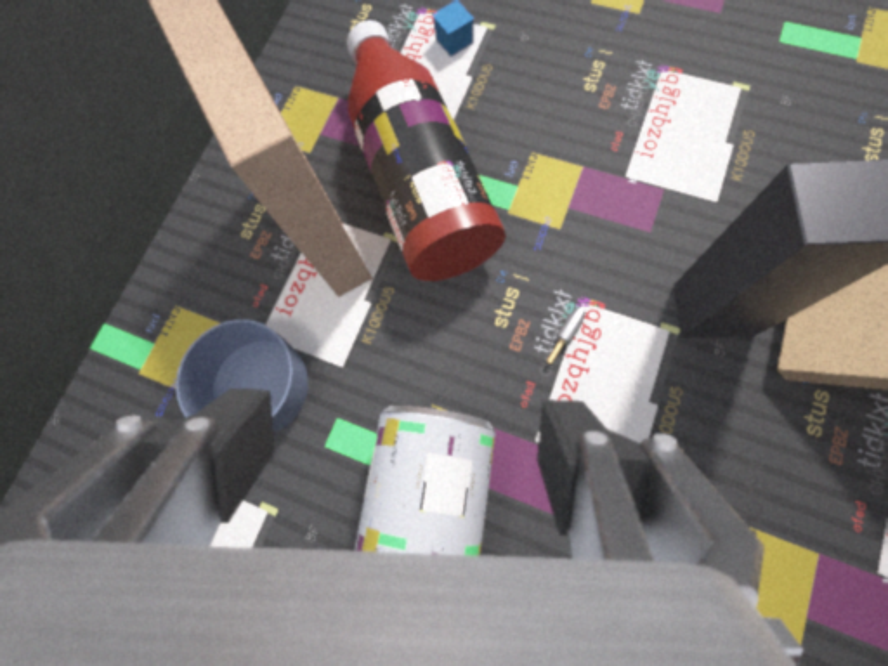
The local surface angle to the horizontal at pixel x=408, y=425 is 21 degrees.
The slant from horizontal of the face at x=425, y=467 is 2 degrees.
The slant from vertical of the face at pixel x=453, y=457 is 65 degrees.
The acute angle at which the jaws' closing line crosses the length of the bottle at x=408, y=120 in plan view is 67 degrees.
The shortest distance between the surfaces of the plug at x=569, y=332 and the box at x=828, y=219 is 2 inches.
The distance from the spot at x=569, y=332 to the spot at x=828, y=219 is 6 inches.
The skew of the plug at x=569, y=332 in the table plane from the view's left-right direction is 57 degrees.
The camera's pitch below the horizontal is 73 degrees.
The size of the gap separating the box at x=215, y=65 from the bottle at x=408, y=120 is 1 inch.
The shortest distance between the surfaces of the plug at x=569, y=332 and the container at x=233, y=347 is 6 inches.
